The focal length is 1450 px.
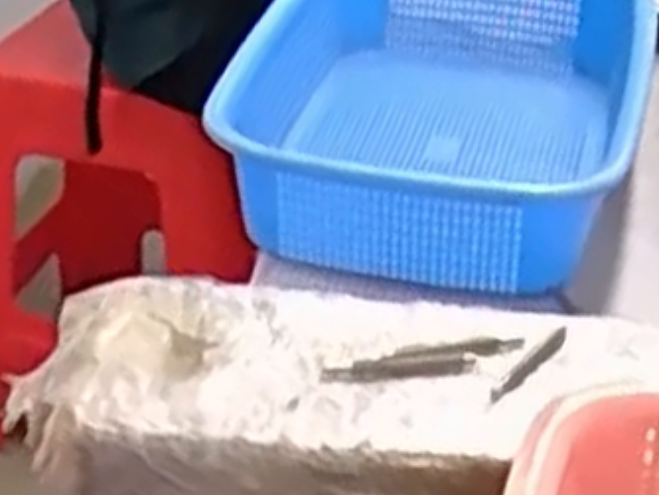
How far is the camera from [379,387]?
56.8 centimetres

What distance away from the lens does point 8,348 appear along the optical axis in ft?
5.379

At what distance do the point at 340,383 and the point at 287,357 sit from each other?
0.028 meters

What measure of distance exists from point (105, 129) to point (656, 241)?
832 mm

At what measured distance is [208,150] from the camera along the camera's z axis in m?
1.420

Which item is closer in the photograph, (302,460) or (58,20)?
(302,460)

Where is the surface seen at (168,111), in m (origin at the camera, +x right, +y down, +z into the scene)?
(-0.158, -0.134, 1.431)

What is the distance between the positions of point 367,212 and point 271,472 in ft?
0.566

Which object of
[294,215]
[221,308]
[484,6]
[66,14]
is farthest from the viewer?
[66,14]

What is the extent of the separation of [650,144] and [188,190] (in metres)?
0.686

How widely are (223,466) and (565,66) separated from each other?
1.398 feet

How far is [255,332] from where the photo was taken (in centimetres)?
60.0

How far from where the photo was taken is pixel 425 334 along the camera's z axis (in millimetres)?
594

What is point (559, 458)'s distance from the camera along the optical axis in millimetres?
491

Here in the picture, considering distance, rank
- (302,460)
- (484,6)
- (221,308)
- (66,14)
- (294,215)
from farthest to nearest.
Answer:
(66,14) → (484,6) → (294,215) → (221,308) → (302,460)

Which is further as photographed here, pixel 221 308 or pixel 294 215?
pixel 294 215

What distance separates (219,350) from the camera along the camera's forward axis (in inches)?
22.86

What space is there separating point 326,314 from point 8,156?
1022 mm

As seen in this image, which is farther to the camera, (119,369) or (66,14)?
(66,14)

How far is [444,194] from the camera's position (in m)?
0.654

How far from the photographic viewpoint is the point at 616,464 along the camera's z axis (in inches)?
20.43

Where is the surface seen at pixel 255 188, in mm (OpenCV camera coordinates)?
(-35, -28, 695)

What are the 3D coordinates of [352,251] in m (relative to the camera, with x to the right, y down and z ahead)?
(0.011, 0.002, 0.695)
